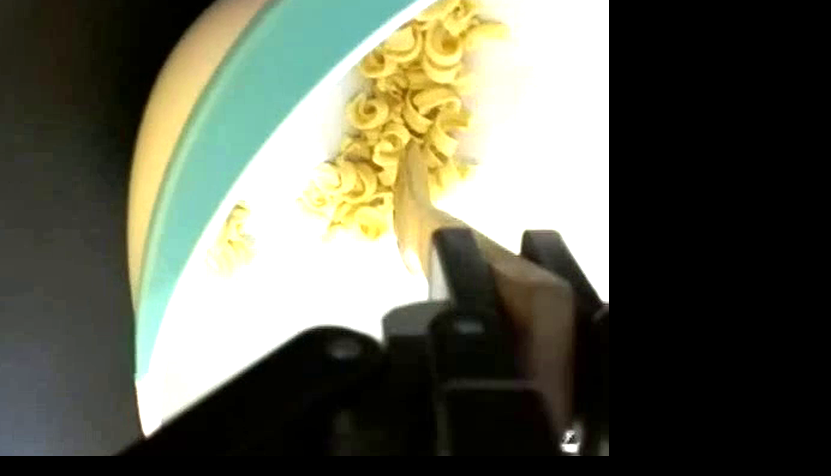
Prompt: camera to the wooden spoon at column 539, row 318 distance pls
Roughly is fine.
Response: 5 inches

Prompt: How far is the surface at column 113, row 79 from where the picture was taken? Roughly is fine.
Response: 14 inches

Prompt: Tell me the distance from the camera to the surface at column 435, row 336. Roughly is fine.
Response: 5 inches

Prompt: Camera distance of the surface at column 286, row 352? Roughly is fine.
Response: 5 inches

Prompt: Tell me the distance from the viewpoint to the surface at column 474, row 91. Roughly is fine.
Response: 16 inches

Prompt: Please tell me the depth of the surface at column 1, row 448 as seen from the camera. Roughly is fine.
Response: 18 inches

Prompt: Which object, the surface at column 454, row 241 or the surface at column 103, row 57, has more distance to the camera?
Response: The surface at column 103, row 57

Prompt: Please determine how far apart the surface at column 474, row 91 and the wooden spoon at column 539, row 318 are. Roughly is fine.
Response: 11 inches

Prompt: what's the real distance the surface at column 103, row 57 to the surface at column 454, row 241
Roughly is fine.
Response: 9 inches

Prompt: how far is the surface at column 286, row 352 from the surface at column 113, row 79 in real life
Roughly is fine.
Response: 11 inches

